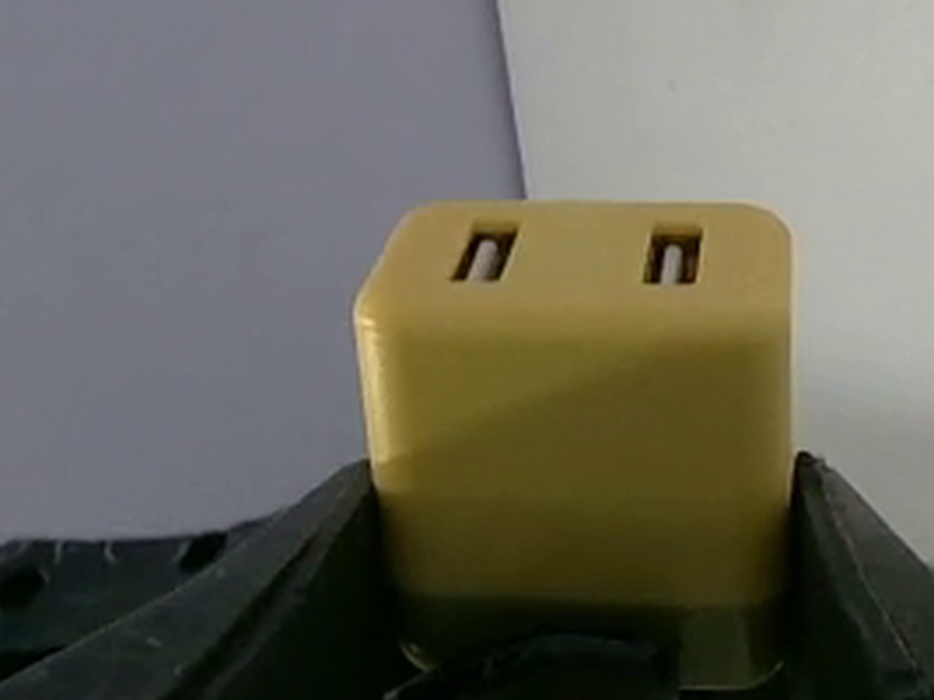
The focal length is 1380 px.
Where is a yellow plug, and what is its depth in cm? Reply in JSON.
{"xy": [575, 365], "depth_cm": 12.5}
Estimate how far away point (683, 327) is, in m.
0.123
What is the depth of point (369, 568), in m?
0.131
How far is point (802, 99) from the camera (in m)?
0.507
